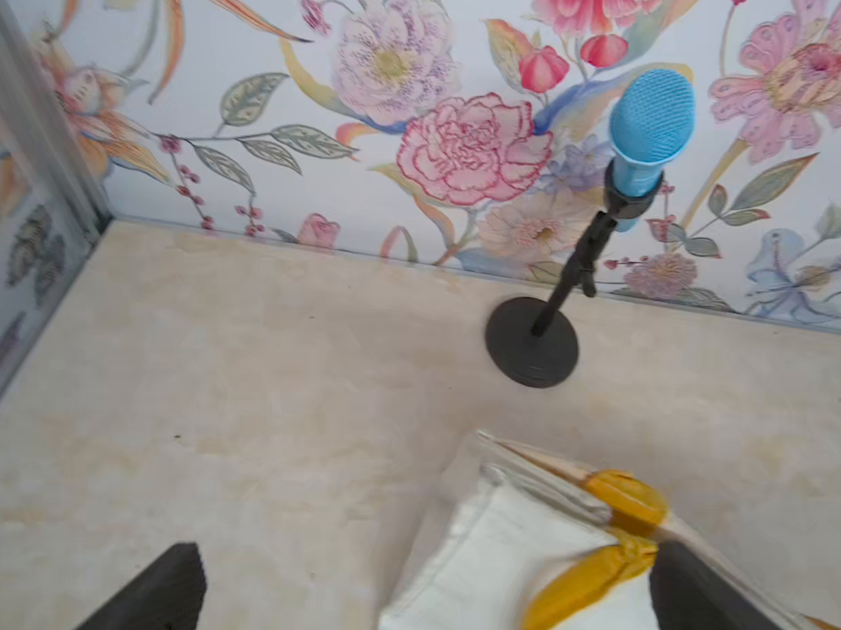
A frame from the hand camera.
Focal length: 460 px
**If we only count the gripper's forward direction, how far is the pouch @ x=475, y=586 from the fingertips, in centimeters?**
11.7 cm.

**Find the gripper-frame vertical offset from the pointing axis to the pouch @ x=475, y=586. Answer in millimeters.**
Down: 179 mm.

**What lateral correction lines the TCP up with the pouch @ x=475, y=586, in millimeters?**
Right: 28 mm.

